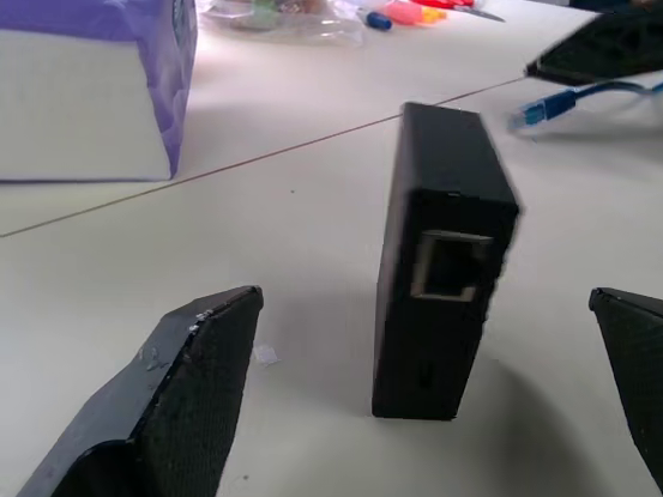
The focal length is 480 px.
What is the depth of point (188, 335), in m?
0.071
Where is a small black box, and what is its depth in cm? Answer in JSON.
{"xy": [453, 210], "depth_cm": 6.9}
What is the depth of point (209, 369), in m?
0.074
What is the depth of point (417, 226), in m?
0.071
